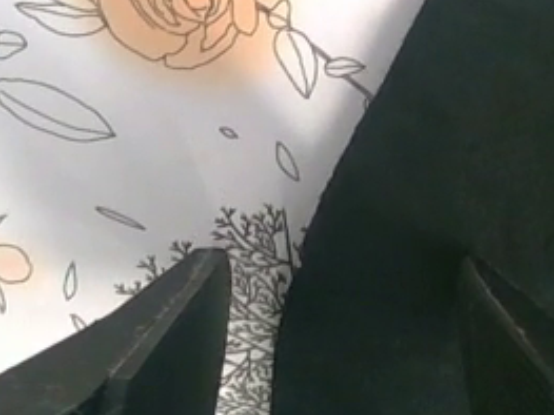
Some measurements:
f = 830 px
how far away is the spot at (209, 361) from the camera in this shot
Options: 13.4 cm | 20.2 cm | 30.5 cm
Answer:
13.4 cm
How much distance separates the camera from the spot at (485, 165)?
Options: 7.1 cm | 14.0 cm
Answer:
14.0 cm
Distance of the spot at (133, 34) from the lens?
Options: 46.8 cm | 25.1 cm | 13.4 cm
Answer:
13.4 cm
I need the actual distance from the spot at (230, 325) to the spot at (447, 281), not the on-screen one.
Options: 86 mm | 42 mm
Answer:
42 mm
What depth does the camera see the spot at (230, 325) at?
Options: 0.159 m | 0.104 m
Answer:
0.159 m
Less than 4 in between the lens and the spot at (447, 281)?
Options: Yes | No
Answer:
No
